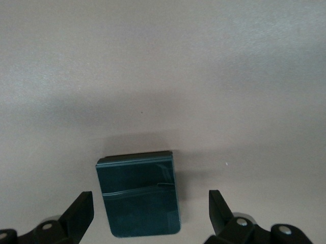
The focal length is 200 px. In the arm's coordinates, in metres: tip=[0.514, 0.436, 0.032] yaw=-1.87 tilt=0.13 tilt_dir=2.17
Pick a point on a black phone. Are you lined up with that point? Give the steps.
Black phone: at (139, 193)
Where the gripper would land: (153, 183)
Offset right in the image ~ -0.014 m
Offset up in the image ~ -0.009 m
Image right, in the arm's axes = (cos(yaw), sin(yaw)) = (cos(-1.87), sin(-1.87)) = (-0.295, -0.956)
Image up, in the arm's axes = (-sin(yaw), cos(yaw)) = (0.956, -0.295)
Move = offset right * image right + offset up * image up = -0.014 * (-0.295, -0.956) + (-0.009) * (0.956, -0.295) = (-0.004, 0.016) m
New position = tip + move = (0.514, 0.436) + (-0.004, 0.016) = (0.510, 0.452) m
Distance to move = sqrt((-0.004)**2 + 0.016**2) = 0.016 m
Lined up (within 0.02 m)? 0.016 < 0.02, so yes
